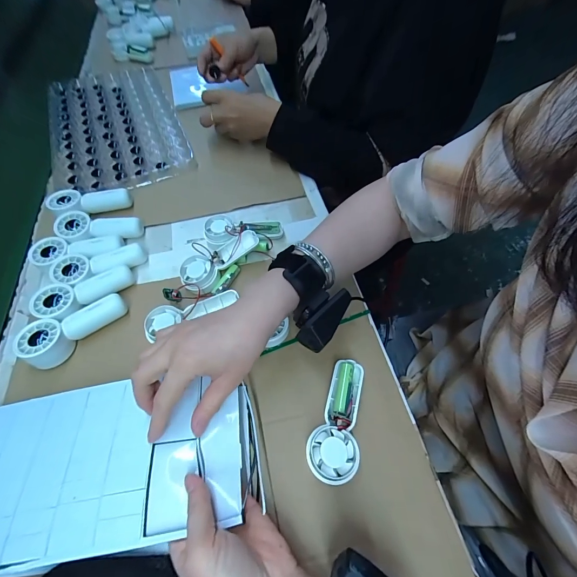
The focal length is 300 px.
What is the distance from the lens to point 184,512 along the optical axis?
23.3cm

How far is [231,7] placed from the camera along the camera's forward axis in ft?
3.101

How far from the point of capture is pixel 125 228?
0.425 meters

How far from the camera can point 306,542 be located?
26.6 centimetres

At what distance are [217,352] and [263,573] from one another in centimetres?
14.8

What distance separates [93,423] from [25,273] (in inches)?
10.49

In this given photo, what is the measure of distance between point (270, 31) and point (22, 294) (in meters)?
0.610

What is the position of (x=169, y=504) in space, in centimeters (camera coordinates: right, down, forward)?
(-9.3, 16.8, 23.8)

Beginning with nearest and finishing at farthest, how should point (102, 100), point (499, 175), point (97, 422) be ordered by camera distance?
point (499, 175)
point (97, 422)
point (102, 100)

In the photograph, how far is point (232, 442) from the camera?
0.270 meters

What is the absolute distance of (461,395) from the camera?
14.43 inches

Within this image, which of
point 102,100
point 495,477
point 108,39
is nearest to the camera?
point 495,477

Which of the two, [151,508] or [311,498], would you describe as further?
[311,498]

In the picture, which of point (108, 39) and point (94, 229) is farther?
point (108, 39)

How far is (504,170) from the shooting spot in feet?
0.776

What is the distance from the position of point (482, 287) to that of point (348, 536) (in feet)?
3.855

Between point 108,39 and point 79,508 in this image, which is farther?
point 108,39

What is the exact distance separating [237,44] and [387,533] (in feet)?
2.423

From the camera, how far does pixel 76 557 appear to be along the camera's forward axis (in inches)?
8.67

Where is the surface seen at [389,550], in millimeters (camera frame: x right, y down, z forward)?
(86, 222, 266)

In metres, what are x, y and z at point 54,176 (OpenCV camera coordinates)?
(-0.395, -0.191, 0.493)

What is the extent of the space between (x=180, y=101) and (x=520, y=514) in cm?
80.0

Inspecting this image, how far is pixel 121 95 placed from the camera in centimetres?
61.3
